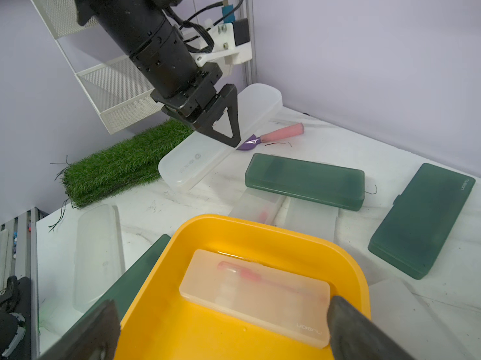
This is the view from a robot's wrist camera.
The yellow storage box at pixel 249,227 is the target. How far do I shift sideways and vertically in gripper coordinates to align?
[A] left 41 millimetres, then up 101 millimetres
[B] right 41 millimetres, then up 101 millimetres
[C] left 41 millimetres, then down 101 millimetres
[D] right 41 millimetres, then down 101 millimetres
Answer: D
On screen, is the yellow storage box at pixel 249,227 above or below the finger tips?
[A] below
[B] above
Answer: B
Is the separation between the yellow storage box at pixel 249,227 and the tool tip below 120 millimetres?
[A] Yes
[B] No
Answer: B
